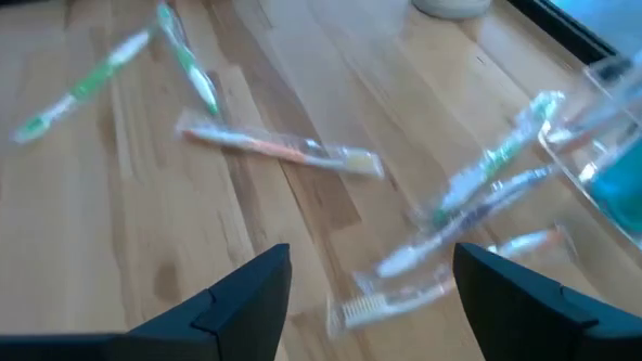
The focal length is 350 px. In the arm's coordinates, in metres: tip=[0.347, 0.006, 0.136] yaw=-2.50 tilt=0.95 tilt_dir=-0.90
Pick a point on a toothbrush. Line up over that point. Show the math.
Toothbrush: at (36, 128)
Spot straight below the gripper: (368, 346)
Error right in the picture ≈ -0.308 m
Error up in the picture ≈ 0.186 m
Picture right, in the arm's axes = (cos(yaw), sin(yaw)) = (cos(-2.50), sin(-2.50)) = (-0.801, -0.598)
Picture up, in the arm's axes = (-sin(yaw), cos(yaw)) = (0.598, -0.801)
Move = error right · picture right + error up · picture up = -0.308 · (-0.801, -0.598) + 0.186 · (0.598, -0.801) = (0.358, 0.035) m
New position = tip + move = (0.347, 0.006) + (0.358, 0.035) = (0.705, 0.041) m
Length of the move = √(0.358² + 0.035²) = 0.360 m
Lined up before the move (within 0.02 m)? 0.360 ≥ 0.02, so no
